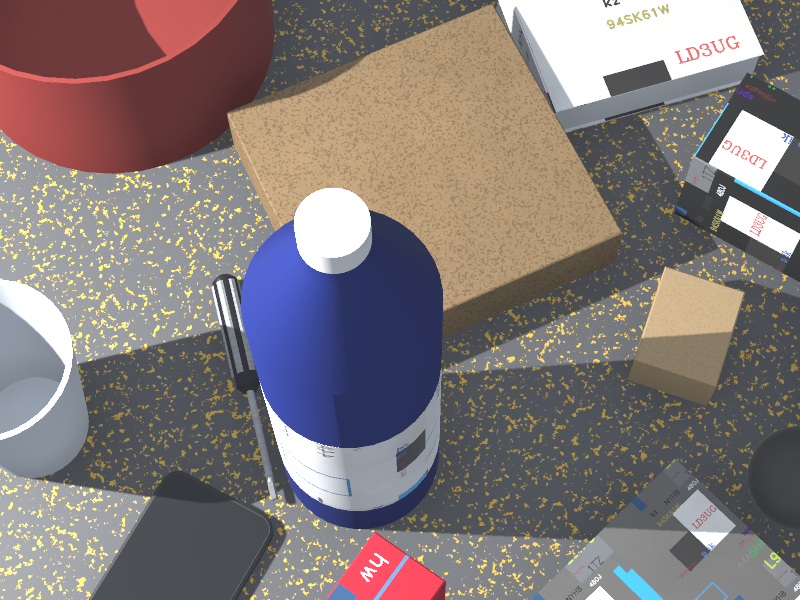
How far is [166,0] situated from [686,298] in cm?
38.1

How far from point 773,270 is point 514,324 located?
15.7cm

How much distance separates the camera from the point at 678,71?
0.968 m

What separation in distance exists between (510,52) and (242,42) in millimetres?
160

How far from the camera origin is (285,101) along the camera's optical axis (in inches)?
37.43

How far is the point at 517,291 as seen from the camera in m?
0.924

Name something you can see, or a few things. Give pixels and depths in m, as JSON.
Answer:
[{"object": "screwdriver", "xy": [240, 357], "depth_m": 0.920}]

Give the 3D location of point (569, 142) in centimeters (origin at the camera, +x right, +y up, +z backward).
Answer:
(9.9, 9.2, -93.8)

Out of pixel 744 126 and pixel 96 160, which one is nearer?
pixel 744 126

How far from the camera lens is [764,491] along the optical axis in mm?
860

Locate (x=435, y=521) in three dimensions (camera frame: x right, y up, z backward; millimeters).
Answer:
(20, -123, -898)

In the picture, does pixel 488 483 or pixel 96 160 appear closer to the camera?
pixel 488 483

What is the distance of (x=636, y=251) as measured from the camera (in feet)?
3.144

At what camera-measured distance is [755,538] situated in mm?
862

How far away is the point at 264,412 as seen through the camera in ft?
3.031

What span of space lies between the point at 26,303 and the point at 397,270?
0.881 feet

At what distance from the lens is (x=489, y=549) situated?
89.2cm

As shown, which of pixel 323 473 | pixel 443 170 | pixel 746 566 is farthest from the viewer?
pixel 443 170
